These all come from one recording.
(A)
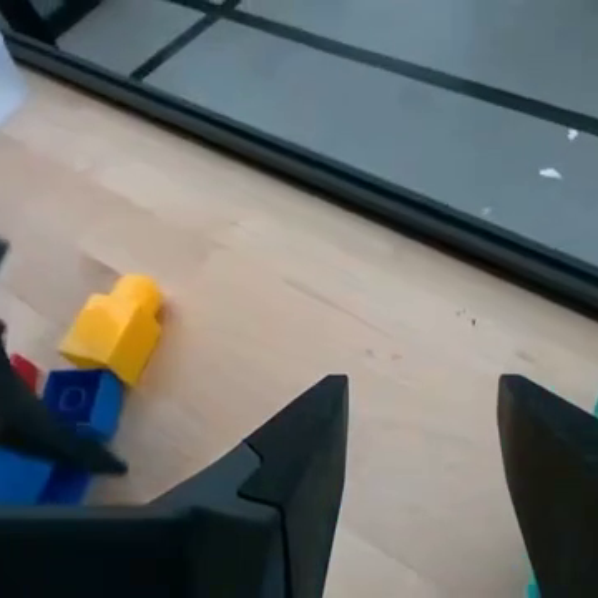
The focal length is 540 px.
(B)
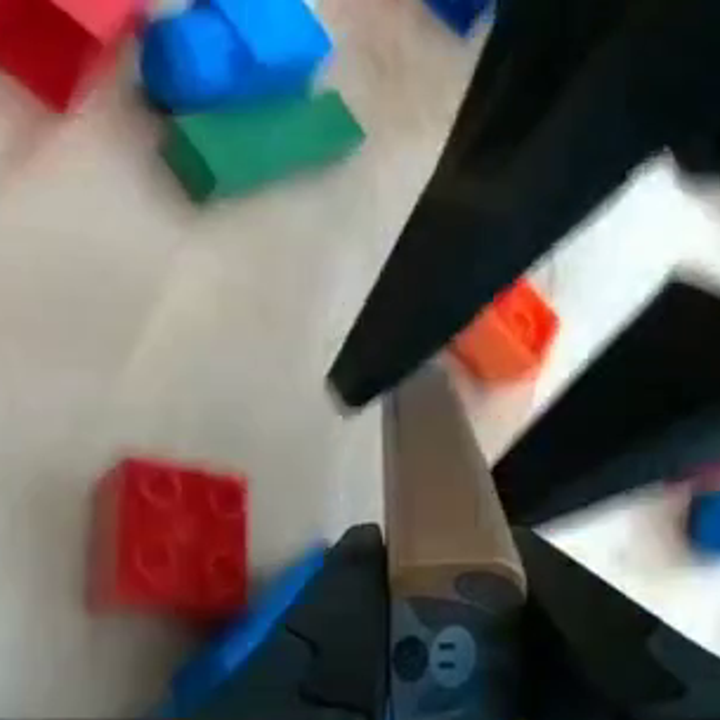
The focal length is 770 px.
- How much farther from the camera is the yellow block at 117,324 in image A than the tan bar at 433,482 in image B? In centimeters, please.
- 18.3 centimetres
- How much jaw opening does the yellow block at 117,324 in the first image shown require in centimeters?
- around 4.4 centimetres
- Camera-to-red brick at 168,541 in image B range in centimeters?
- around 16.2 centimetres
